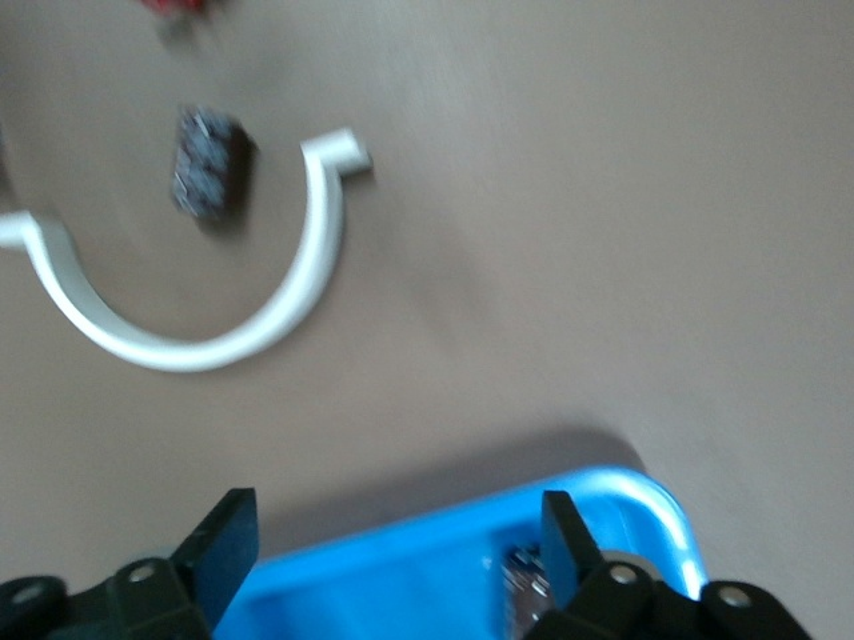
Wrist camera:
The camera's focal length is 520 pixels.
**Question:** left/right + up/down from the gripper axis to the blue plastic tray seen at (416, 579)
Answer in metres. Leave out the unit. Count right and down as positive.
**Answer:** 0.002, 0.085

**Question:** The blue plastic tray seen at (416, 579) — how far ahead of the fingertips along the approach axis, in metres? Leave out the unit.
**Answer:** 0.108

